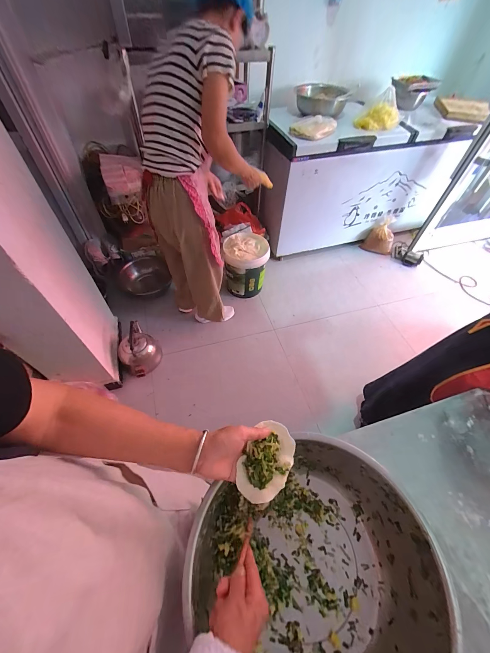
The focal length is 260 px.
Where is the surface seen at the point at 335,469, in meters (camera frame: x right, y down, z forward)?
(0.192, 0.305, 0.561)

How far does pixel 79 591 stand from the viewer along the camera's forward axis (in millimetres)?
207

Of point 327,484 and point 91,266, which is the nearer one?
point 327,484

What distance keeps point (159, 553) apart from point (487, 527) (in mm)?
634

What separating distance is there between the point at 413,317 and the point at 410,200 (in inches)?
33.88

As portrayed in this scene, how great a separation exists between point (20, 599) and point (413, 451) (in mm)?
712

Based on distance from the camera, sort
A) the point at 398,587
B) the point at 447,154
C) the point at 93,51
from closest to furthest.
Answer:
the point at 398,587
the point at 93,51
the point at 447,154

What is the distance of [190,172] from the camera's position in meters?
0.96

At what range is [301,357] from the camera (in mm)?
1658

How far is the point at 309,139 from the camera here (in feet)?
4.50

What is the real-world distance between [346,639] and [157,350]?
1.34 meters

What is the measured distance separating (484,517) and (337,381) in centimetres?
102.4

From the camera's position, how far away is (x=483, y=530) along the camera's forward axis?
52.8cm

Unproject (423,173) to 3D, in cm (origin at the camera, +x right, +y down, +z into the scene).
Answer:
(118.6, -101.5, 175.3)

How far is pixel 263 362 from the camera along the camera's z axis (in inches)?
64.34

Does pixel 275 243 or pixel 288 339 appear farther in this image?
pixel 275 243

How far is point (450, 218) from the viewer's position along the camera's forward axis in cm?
203.1

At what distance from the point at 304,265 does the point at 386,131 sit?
89.5 cm

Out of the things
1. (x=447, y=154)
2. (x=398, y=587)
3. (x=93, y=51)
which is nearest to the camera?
(x=398, y=587)

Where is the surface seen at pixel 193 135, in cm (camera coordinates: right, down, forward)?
(-17.7, -64.8, 89.5)

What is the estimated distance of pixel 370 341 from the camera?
1680mm

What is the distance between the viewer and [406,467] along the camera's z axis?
59.9cm

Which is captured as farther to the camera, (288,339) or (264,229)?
(264,229)
